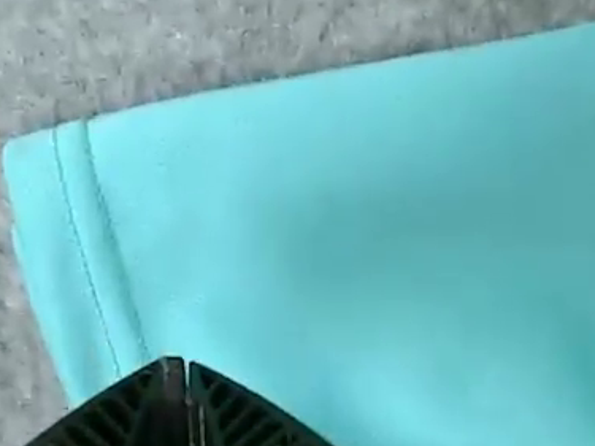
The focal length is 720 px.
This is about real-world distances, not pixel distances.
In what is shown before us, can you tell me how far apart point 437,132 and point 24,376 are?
0.358 ft

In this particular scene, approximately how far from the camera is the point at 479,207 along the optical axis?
0.157 m

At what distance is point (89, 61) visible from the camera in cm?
16.2

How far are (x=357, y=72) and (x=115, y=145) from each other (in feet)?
0.178

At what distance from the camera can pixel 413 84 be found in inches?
6.22

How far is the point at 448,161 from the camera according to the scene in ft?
0.519

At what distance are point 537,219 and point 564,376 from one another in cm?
3.3

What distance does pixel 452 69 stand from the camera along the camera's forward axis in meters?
0.158

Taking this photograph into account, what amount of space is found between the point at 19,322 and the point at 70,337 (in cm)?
1.9

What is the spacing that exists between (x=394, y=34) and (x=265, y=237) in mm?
54

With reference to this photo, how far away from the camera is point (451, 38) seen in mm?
165

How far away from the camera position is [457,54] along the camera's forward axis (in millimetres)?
159

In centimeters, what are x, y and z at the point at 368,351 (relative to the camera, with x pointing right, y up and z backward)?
(1.5, -2.6, -15.0)

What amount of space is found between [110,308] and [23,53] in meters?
0.062

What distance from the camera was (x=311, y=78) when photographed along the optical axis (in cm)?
15.8

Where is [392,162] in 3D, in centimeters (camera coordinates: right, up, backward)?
(2.0, 1.3, -15.7)

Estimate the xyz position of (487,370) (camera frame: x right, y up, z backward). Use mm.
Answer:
(38, -30, -151)

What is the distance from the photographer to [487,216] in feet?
0.514
